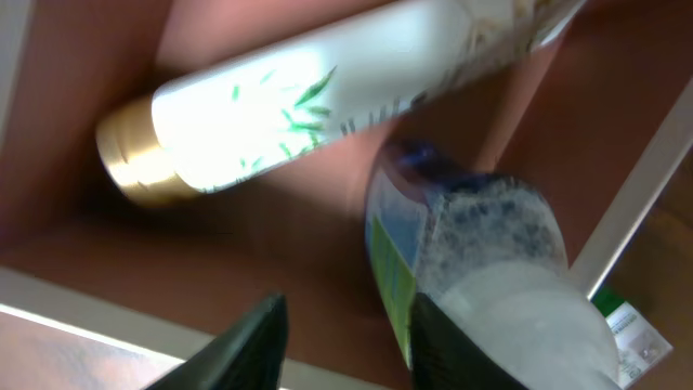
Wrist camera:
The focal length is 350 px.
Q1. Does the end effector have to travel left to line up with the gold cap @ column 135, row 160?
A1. Yes

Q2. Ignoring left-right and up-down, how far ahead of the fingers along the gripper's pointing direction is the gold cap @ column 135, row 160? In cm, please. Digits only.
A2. 6

